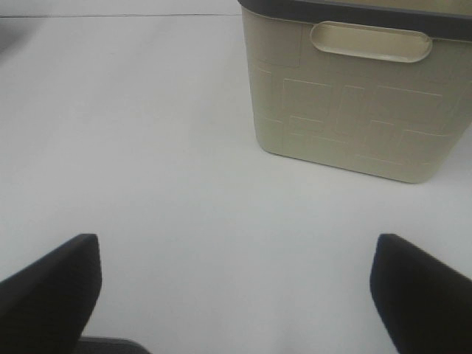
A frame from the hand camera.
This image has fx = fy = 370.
the beige basket near (355, 102) lateral offset:
0.12 m to the right
fingertip plane to the beige basket near (355, 102):
0.25 m
